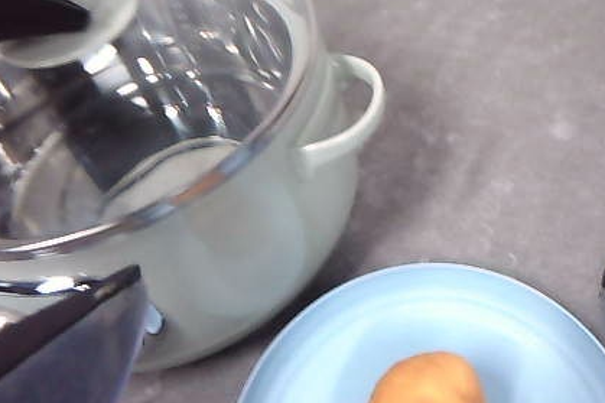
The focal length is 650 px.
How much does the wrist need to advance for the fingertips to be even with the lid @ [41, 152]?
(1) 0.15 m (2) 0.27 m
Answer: (2) 0.27 m
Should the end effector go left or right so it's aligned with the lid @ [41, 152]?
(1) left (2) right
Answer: (1) left
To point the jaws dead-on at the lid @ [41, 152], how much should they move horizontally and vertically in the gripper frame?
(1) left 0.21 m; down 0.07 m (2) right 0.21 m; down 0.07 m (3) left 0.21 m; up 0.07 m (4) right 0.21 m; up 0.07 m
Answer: (1) left 0.21 m; down 0.07 m
